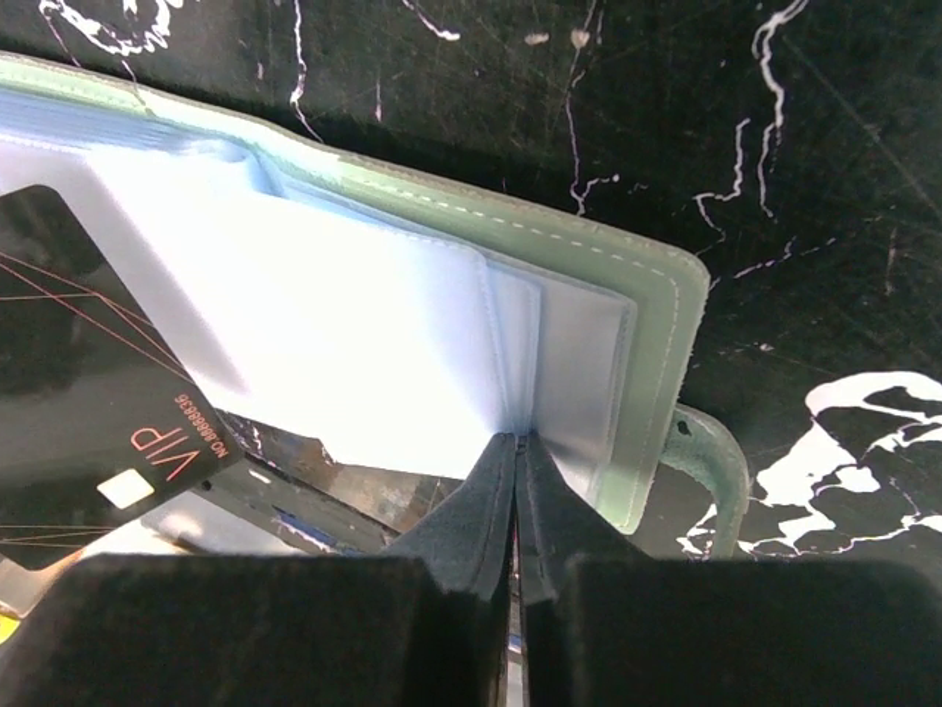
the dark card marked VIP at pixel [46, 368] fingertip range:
9.7 cm
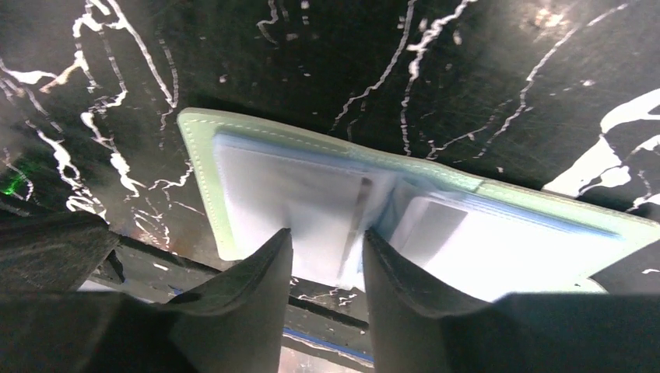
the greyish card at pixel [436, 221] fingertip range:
4.9 cm
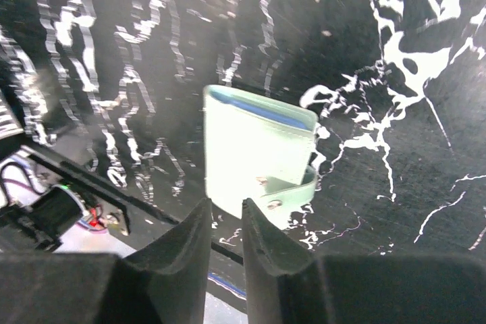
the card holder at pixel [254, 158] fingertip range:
7.0 cm
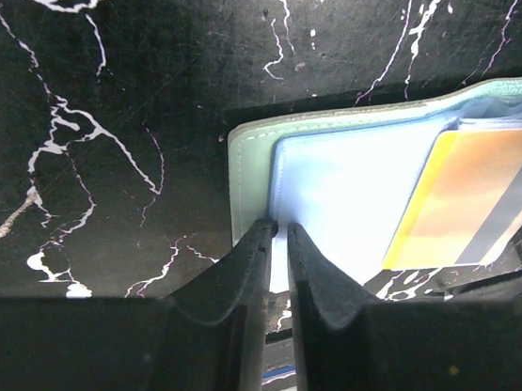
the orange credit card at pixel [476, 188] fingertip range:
7.9 cm
